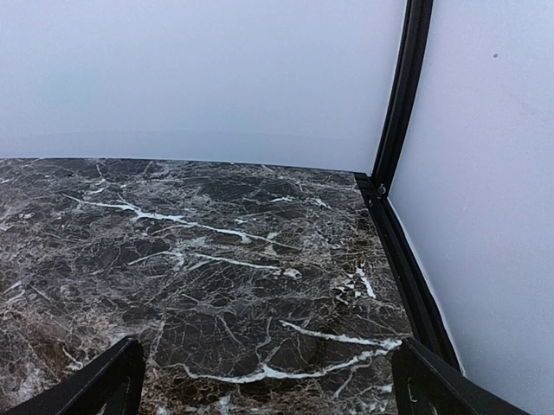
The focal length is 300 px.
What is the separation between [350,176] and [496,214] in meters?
0.247

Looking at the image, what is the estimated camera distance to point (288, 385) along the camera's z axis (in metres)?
0.184

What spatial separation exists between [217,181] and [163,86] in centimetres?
18.1

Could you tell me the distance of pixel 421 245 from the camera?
0.349 m

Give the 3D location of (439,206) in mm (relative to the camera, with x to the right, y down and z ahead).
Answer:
(206, -3, 319)

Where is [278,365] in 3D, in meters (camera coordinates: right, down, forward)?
(0.007, 0.115, 0.197)

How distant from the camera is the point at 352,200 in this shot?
38.8 centimetres

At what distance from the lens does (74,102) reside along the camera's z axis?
422mm

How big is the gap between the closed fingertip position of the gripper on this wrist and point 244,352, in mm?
125

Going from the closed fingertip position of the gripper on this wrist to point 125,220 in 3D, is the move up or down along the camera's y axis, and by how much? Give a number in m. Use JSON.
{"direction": "up", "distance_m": 0.037}

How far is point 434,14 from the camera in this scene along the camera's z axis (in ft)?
1.031

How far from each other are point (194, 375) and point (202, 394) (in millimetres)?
16

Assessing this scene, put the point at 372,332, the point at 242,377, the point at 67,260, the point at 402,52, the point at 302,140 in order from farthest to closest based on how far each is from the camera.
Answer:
the point at 302,140 → the point at 402,52 → the point at 67,260 → the point at 372,332 → the point at 242,377

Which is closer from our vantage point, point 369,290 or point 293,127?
point 369,290

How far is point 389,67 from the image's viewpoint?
1.294ft

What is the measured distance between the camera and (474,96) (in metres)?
0.250

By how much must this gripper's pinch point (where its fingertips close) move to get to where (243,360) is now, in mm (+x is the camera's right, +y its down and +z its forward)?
(-19, 60, 105)

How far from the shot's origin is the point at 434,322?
0.820ft

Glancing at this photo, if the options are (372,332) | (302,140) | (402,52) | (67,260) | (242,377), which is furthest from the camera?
(302,140)

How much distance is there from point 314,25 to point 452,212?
0.311m

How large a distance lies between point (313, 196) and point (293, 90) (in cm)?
16.8

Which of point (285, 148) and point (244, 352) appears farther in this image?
point (285, 148)

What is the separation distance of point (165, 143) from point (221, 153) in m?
0.096

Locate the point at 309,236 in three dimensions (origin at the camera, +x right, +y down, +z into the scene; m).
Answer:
(0.044, 0.031, 0.321)

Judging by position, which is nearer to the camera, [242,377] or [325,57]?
[242,377]

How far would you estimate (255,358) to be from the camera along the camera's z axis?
0.200m

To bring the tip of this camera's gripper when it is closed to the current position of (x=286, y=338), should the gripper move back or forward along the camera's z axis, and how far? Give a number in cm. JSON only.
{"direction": "forward", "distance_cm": 12.3}
